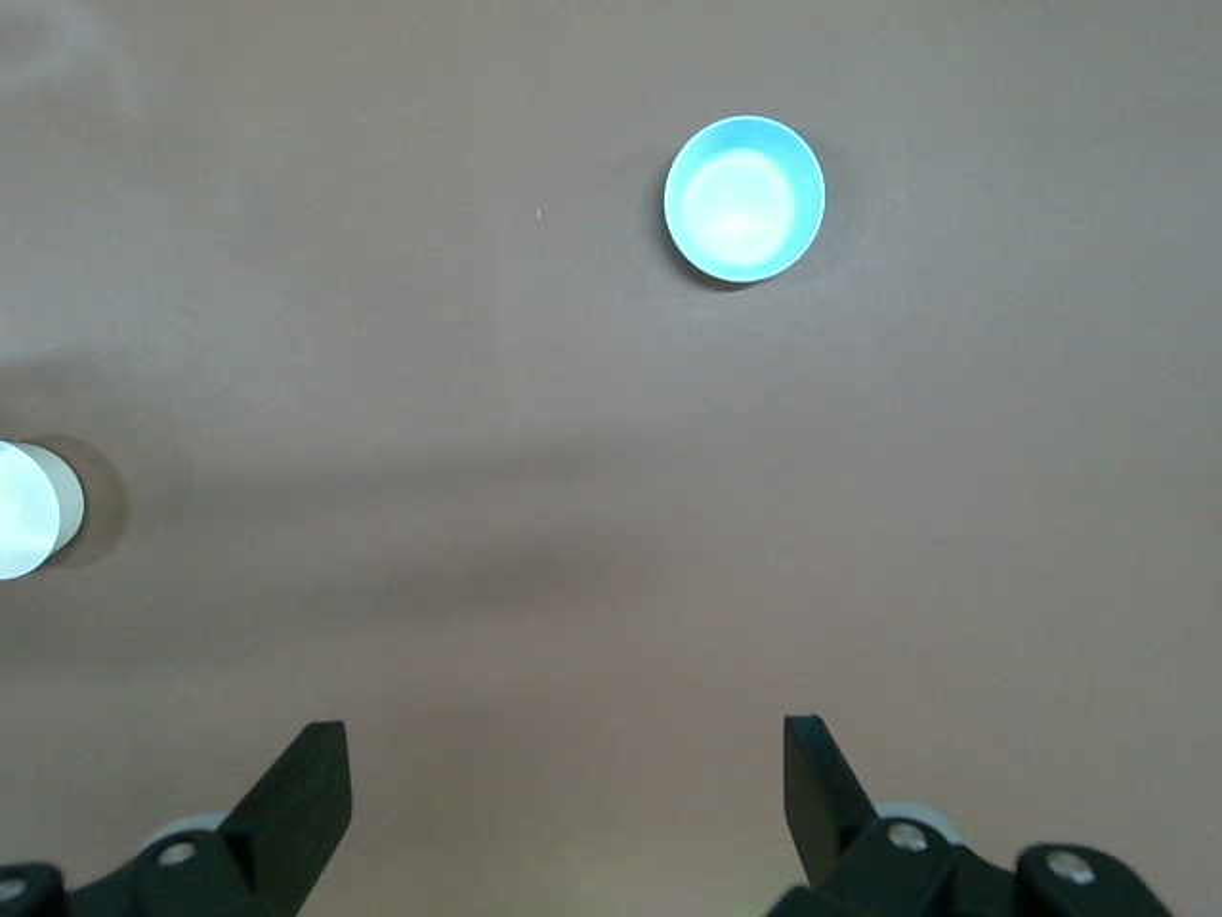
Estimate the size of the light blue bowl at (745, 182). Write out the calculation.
Actual size ~ 12.3 cm
Opposite edges: (744, 117), (744, 281)
Size in the image = 281 - 117 = 164 px
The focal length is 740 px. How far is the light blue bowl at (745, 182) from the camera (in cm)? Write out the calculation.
Distance = focal length * actual size / size in the image = 740 * 12.3 / 164 = 55.5 cm
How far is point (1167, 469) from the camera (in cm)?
60.6
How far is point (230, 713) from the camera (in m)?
0.672
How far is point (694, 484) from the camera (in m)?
0.624
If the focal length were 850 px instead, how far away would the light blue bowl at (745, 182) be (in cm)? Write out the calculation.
Distance = focal length * actual size / size in the image = 850 * 12.3 / 164 = 63.8 cm
